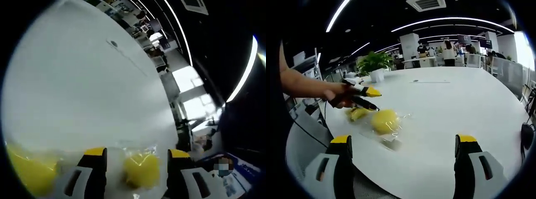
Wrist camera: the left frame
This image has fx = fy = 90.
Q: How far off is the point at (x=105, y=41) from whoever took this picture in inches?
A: 9.4 inches
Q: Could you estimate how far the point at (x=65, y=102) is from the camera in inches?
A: 3.7 inches
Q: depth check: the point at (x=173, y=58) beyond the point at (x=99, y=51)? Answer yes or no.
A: yes
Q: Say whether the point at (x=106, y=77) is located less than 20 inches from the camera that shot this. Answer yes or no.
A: yes
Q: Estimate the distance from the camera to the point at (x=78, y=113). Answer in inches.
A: 4.3 inches
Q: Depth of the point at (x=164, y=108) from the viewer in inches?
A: 21.8 inches
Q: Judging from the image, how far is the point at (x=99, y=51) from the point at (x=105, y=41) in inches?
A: 3.9 inches
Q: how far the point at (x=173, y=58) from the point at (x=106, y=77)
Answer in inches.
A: 251.3 inches
